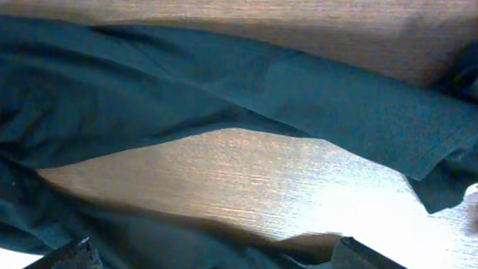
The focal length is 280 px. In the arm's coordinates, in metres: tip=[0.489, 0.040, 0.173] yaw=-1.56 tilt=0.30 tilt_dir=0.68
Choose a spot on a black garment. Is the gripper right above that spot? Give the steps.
Black garment: at (64, 93)
Spot straight below the gripper: (250, 149)
Error right in the picture ≈ -0.194 m
Error up in the picture ≈ 0.052 m
Picture right, in the arm's axes = (cos(yaw), sin(yaw)) = (cos(-1.56), sin(-1.56)) = (0.011, -1.000)
Picture up, in the arm's axes = (-sin(yaw), cos(yaw)) = (1.000, 0.011)
Move = error right × picture right + error up × picture up = -0.194 × (0.011, -1.000) + 0.052 × (1.000, 0.011) = (0.050, 0.195) m
Goal = tip + move = (0.489, 0.040) + (0.050, 0.195) = (0.539, 0.235) m
Length of the move = √(0.050² + 0.195²) = 0.201 m
Lined up (within 0.02 m)? 0.201 ≥ 0.02, so no
